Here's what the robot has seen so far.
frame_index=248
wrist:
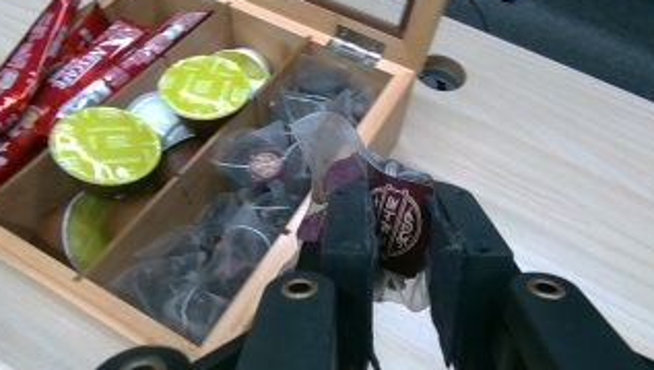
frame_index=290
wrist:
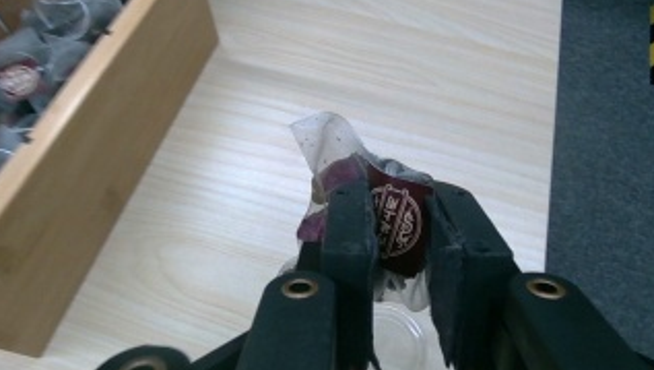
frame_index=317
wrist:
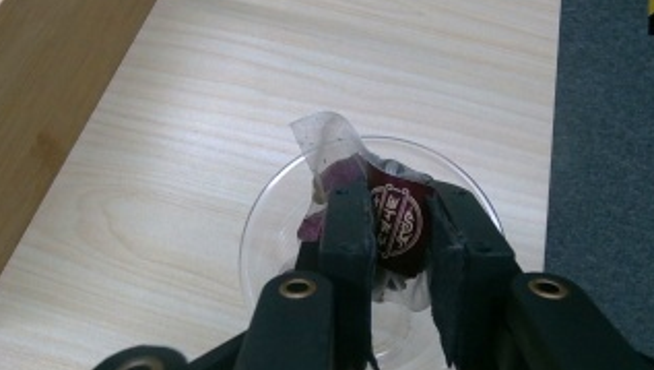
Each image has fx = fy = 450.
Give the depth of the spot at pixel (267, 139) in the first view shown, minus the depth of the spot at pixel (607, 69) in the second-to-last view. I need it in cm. -85.7 centimetres
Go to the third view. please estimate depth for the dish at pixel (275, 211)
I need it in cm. 22.3 centimetres
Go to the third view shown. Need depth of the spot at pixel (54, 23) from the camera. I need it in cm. 21.0 centimetres
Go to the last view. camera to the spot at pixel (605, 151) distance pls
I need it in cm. 93.6 centimetres
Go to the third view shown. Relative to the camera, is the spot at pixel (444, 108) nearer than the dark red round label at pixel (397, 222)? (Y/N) N
